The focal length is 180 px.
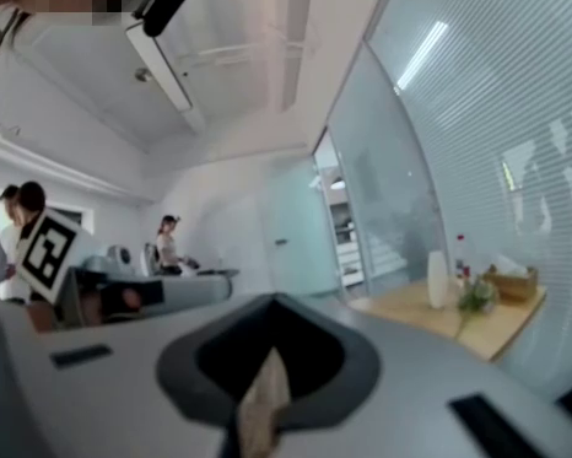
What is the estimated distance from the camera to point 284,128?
9.733 feet

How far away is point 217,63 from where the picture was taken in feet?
5.54

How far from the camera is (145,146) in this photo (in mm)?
2748

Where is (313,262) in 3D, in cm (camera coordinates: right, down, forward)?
(43.0, 51.7, 288.5)

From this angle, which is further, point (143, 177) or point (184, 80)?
point (143, 177)

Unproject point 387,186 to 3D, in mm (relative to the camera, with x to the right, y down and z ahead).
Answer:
(773, -311, 1300)

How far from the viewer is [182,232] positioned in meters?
2.78

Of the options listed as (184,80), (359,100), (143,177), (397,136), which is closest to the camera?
(397,136)

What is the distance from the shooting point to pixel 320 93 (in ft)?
6.17

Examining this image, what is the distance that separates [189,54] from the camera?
1.45 meters

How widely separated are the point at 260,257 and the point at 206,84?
2.77 meters

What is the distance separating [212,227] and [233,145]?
57.25 inches

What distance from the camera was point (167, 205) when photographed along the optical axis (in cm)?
276.7

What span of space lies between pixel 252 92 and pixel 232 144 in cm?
94.4

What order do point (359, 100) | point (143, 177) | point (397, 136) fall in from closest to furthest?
point (397, 136) < point (359, 100) < point (143, 177)

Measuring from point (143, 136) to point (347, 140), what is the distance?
348.0 cm

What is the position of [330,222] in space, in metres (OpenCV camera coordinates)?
(0.709, -0.091, 2.906)

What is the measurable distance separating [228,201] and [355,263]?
2.71 meters

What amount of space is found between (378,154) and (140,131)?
3.69m

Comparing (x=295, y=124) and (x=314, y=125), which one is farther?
(x=295, y=124)

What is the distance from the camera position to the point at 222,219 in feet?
9.28

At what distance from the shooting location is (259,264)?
9.332ft

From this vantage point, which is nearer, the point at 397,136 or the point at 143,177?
the point at 397,136
